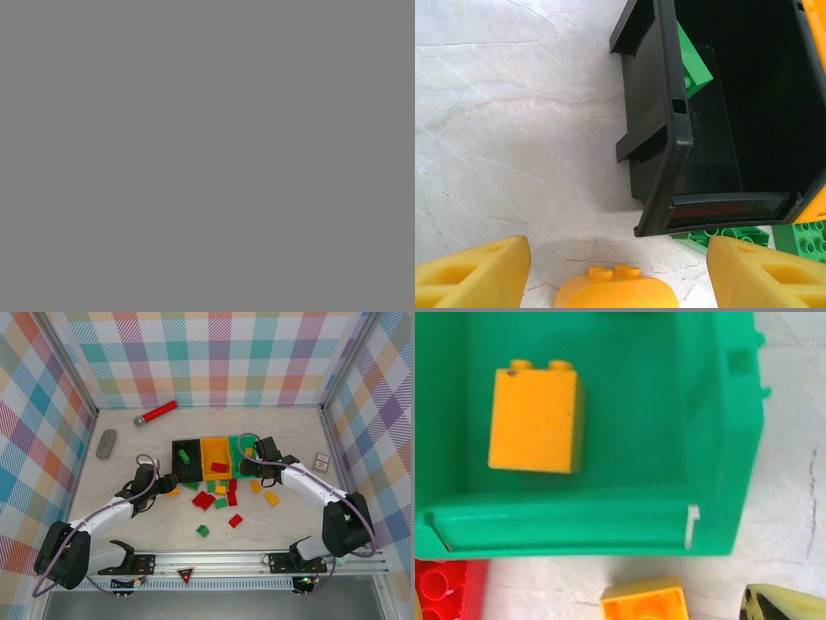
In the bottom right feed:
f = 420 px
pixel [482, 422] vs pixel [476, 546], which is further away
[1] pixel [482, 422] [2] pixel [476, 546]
[1]
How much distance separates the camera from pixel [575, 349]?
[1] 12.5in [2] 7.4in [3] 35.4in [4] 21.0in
[2]
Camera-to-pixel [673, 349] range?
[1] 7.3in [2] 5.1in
[1]
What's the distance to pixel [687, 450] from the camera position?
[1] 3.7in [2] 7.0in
[2]
